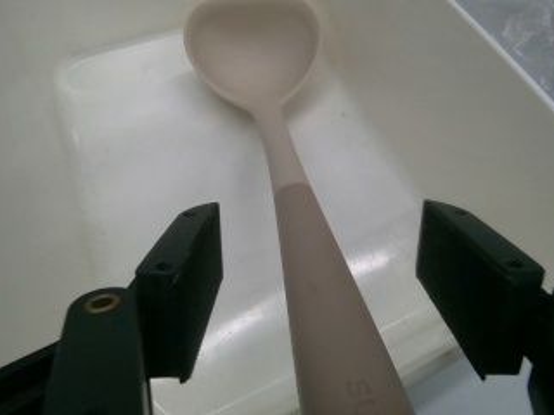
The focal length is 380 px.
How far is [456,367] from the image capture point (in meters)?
0.181

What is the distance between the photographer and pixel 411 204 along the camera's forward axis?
0.221 metres

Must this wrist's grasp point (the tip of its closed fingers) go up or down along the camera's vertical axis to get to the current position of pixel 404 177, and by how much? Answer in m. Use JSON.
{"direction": "up", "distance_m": 0.026}

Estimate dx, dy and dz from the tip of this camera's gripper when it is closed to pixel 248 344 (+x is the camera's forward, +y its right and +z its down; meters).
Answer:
(0.069, -0.025, 0.059)

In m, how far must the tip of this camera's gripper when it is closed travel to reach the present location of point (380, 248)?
0.106

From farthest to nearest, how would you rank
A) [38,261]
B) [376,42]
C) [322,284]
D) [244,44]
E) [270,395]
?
[244,44], [376,42], [270,395], [38,261], [322,284]

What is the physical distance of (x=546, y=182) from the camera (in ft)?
0.473

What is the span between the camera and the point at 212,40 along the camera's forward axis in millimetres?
240

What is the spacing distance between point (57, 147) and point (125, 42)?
102mm

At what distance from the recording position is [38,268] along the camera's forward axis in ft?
0.462

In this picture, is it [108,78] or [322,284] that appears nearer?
[322,284]

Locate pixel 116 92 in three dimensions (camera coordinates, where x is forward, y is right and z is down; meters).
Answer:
(0.255, -0.108, -0.078)

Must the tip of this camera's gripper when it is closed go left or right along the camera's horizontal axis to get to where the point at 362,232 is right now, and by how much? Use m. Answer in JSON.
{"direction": "right", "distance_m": 0.037}

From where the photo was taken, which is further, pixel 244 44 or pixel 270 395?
pixel 244 44

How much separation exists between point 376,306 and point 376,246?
0.111 ft

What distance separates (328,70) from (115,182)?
0.162m

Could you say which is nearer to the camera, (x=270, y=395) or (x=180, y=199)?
(x=270, y=395)

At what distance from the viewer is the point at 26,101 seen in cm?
20.0

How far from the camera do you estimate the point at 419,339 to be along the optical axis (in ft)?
0.604

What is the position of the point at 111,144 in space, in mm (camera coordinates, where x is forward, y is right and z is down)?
(235, -103, -39)

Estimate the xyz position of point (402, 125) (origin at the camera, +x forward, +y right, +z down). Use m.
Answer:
(0.218, 0.073, -0.048)

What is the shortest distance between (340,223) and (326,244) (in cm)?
12.6

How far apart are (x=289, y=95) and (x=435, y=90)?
0.087 m

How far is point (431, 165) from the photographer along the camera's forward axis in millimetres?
205

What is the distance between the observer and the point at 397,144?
22.7 cm

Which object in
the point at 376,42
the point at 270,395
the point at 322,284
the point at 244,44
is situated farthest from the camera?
the point at 244,44

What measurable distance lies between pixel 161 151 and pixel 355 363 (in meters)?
0.199
